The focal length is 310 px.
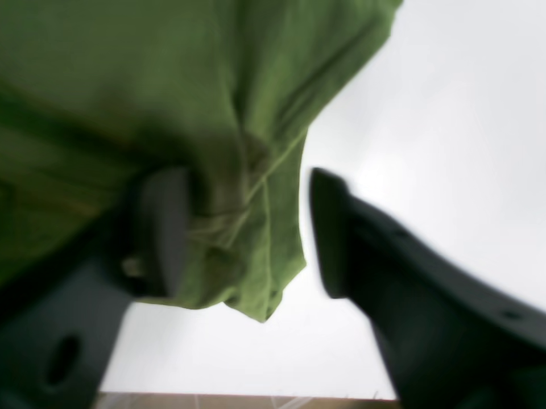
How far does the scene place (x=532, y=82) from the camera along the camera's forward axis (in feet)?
0.70

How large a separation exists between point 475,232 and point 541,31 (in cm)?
13.4

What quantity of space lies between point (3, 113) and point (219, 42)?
0.290 ft

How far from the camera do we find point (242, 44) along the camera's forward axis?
0.13 m

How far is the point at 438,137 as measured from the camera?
203 mm

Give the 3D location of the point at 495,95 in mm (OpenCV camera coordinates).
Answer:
(139, -69, 208)

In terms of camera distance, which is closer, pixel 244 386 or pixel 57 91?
pixel 57 91

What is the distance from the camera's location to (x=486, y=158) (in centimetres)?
22.2

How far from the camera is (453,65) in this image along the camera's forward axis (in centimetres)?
19.1

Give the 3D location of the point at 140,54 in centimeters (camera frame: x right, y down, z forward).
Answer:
(-5.2, -5.9, 11.9)

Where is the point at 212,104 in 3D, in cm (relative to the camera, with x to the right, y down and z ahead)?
(-2.5, -4.2, 12.8)

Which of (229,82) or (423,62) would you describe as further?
(423,62)

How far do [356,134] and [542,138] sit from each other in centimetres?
15.0

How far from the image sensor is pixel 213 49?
4.97 inches

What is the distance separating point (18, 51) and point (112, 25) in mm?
35

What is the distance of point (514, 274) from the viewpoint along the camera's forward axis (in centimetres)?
27.5

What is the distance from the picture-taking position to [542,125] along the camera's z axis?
0.23m

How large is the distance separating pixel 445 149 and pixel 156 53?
0.590 ft

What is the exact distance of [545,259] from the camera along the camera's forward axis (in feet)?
0.93

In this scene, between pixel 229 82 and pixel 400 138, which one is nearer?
pixel 229 82

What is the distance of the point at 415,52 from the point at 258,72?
0.10m
